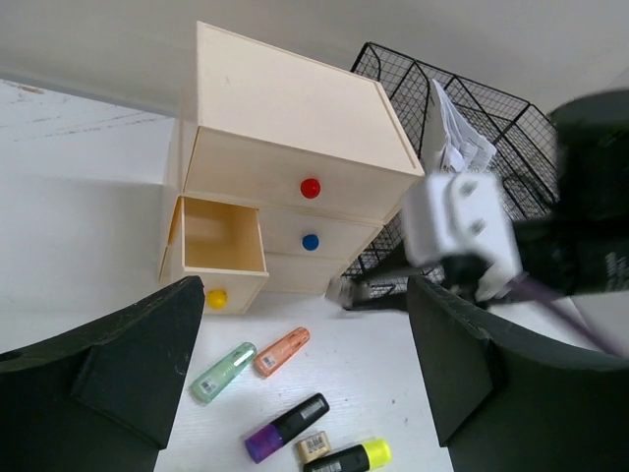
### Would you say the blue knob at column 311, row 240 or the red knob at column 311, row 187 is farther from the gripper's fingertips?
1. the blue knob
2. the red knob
1.

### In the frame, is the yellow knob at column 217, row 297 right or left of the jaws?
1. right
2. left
2.

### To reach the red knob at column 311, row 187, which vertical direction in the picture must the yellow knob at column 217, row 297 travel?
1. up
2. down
1.

